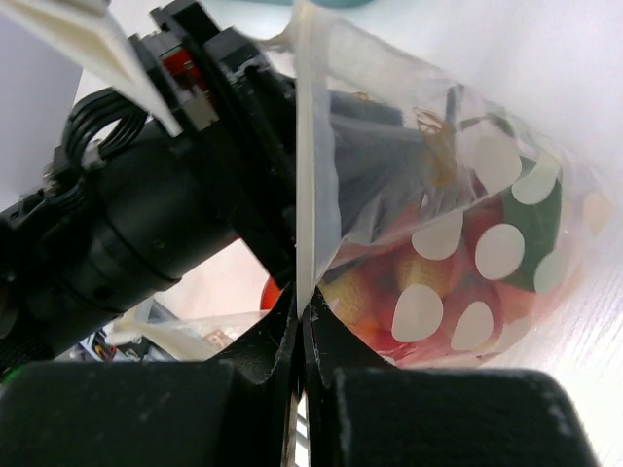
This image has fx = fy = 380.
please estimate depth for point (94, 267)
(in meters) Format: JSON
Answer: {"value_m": 0.140}
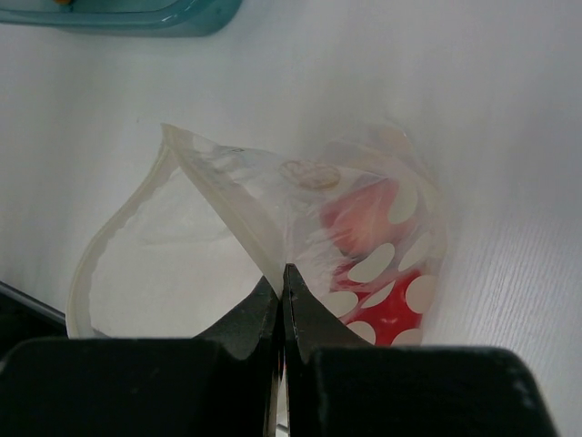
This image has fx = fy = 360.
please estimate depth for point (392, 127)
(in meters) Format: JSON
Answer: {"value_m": 0.328}
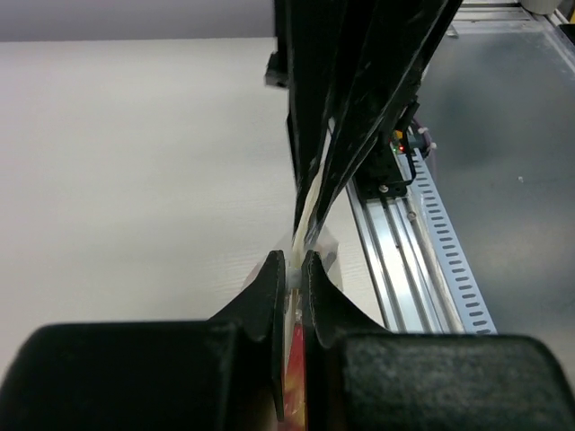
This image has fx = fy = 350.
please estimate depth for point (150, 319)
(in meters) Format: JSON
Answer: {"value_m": 0.377}
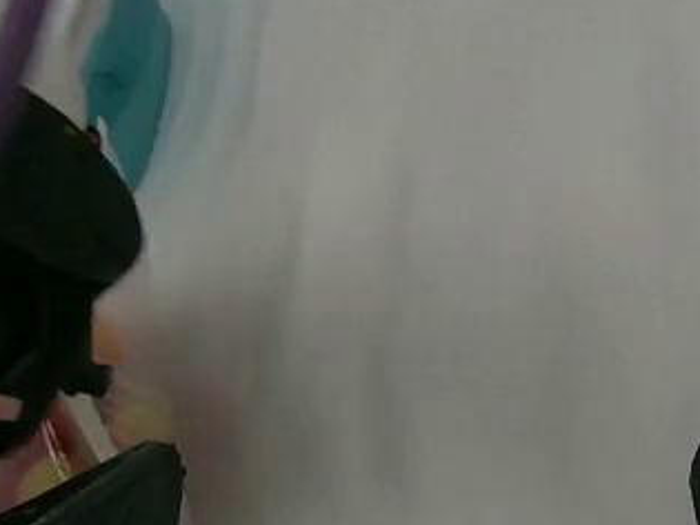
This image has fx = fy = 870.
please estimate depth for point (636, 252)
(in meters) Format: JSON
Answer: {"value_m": 0.426}
